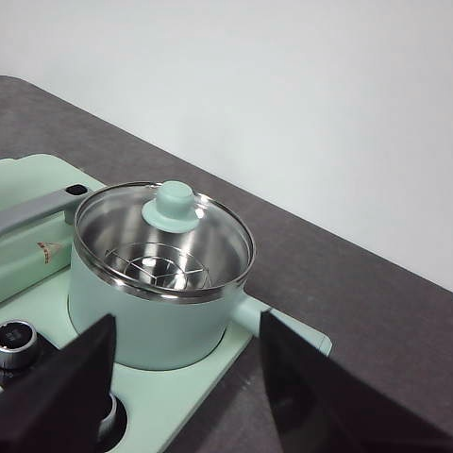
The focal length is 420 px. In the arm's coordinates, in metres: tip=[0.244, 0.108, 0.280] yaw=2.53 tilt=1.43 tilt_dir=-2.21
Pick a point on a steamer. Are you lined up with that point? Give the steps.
Steamer: at (152, 326)
Going straight down, the gripper lands: below the image
Gap right in the image ~ -0.001 m
Gap up in the image ~ 0.156 m
Image right, in the arm's axes = (cos(yaw), sin(yaw)) = (cos(2.53), sin(2.53)) = (-0.819, 0.574)
Image up, in the arm's axes = (-sin(yaw), cos(yaw)) = (-0.574, -0.819)
Move = gap right * image right + gap up * image up = -0.001 * (-0.819, 0.574) + 0.156 * (-0.574, -0.819) = (-0.089, -0.128) m
New position = tip + move = (0.244, 0.108) + (-0.089, -0.128) = (0.155, -0.020) m
Length of the move = sqrt((-0.089)**2 + (-0.128)**2) = 0.156 m
Lined up (within 0.02 m)? 0.156 >= 0.02, so no
